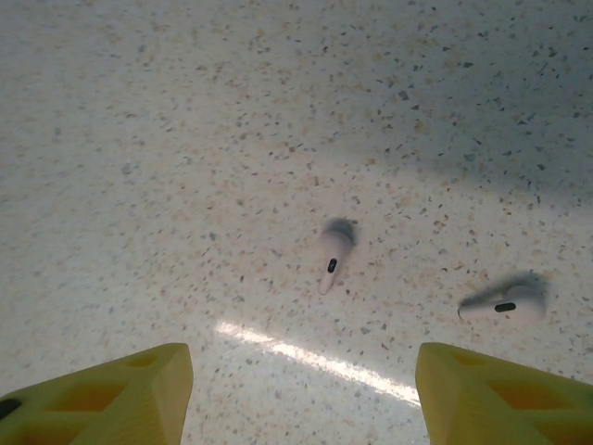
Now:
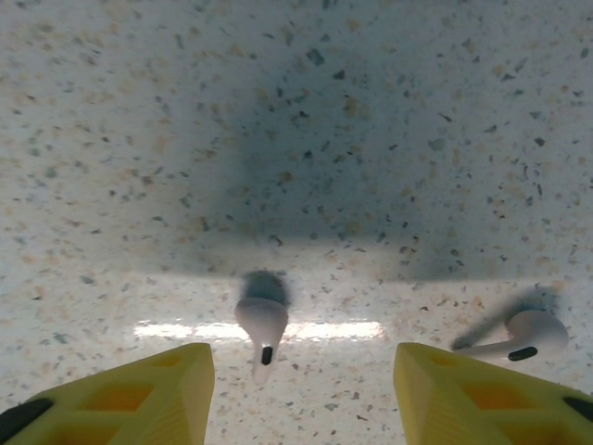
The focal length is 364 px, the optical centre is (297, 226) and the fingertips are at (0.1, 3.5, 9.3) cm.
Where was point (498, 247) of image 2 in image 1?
[504, 235]
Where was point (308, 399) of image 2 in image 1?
[350, 319]
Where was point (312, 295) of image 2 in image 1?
[370, 242]
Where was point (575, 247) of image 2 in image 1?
[563, 248]
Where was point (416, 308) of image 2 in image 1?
[439, 267]
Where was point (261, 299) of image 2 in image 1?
[337, 232]
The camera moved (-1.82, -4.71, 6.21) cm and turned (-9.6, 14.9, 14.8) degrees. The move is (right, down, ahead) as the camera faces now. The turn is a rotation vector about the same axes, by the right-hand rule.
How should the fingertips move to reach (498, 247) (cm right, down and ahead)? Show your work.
Same point in image 1: (504, 235)
Lens distortion: small
Without the rotation = (504, 235) rotated by (9.6, -14.9, -14.8) degrees = (385, 139)
Parallax in x = 385 - 498 = -113 px
Pixels from centre = 385 - 297 = 88 px
Depth = (focal length * move right - pixels from centre * move ahead) / parallax = (364 * (-1.82) - 88 * 6.21) / (-113) = (-662.48 - 546.48) / (-113) = -1208.96 / (-113) = 10.7 cm
Right of the camera = (x - centre x) * depth / focal length = (498 - 297) * 10.7 / 364 = 5.9 cm
Down from the camera = (y - centre y) * depth / focal length = (247 - 226) * 10.7 / 364 = 0.6 cm
Offset = (right, down, depth) - fingertips = (5.9, 0.6, 10.7) - (0.1, 3.5, 9.3) = (5.8, -2.9, 1.4) cm
If I closed now, would that point be between the fingertips? no
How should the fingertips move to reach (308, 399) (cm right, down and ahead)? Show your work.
Same point in image 1: (350, 319)
Lens distortion: small
Without the rotation = (350, 319) rotated by (9.6, -14.9, -14.8) degrees = (269, 252)
Parallax in y = 252 - 399 = -147 px
Pixels from centre = 252 - 226 = 26 px
Depth = (focal length * move down - pixels from centre * move ahead) / parallax = (364 * (-4.71) - 26 * 6.21) / (-147) = (-1714.44 - 161.46) / (-147) = -1875.9 / (-147) = 12.8 cm
Right of the camera = (x - centre x) * depth / focal length = (308 - 297) * 12.8 / 364 = 0.4 cm
Down from the camera = (y - centre y) * depth / focal length = (399 - 226) * 12.8 / 364 = 6.1 cm
Offset = (right, down, depth) - fingertips = (0.4, 6.1, 12.8) - (0.1, 3.5, 9.3) = (0.3, 2.6, 3.5) cm
If I closed now, would that point be between the fingertips? no
